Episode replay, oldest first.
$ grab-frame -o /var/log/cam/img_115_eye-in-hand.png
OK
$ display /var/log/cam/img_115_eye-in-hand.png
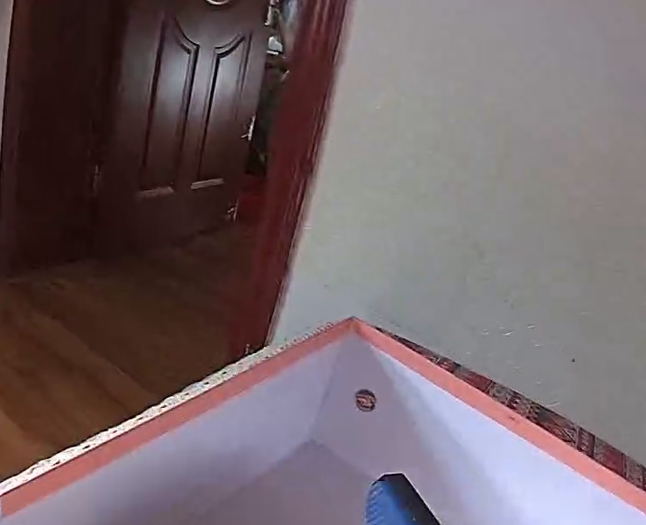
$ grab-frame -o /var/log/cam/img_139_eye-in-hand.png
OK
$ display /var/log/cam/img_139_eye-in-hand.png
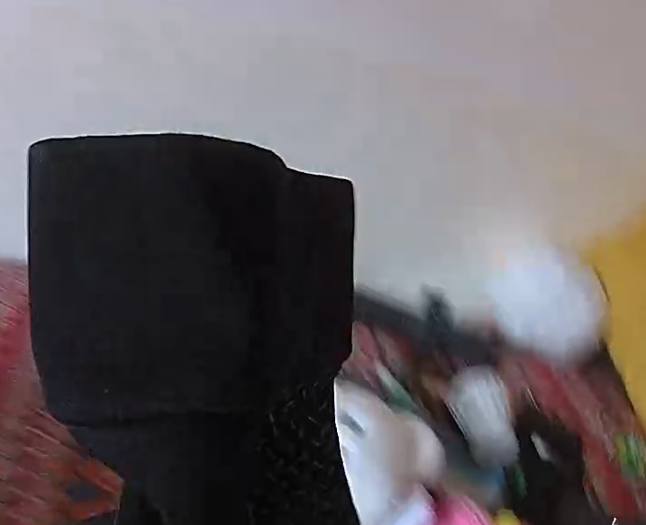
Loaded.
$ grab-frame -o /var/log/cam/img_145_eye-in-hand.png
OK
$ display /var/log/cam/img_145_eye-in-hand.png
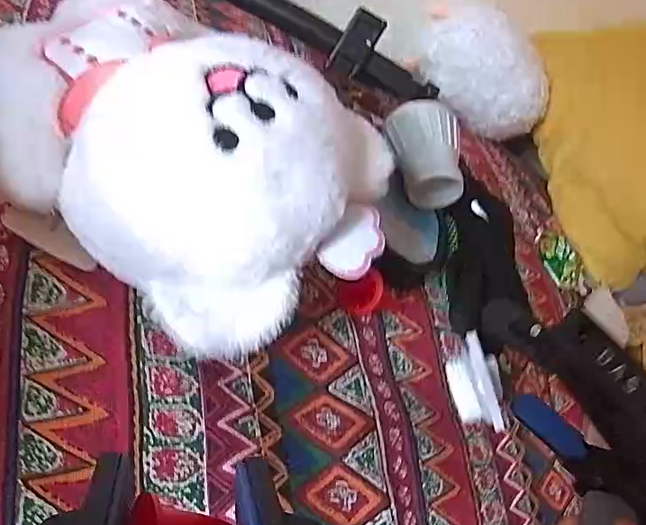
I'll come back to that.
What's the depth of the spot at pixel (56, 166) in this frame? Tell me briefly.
Estimated at 24.9 cm.
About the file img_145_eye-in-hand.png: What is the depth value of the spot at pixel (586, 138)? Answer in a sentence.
Its depth is about 67.1 cm.
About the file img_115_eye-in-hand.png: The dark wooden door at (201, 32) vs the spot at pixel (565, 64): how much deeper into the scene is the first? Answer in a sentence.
The dark wooden door at (201, 32) sits 102.0 cm further back.
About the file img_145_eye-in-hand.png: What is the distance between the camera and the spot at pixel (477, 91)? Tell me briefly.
Looks like 67.6 cm.
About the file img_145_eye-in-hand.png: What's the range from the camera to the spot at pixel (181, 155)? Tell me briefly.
Around 23.3 cm.
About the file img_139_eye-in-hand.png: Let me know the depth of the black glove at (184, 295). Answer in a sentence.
I'd say 7.6 cm.
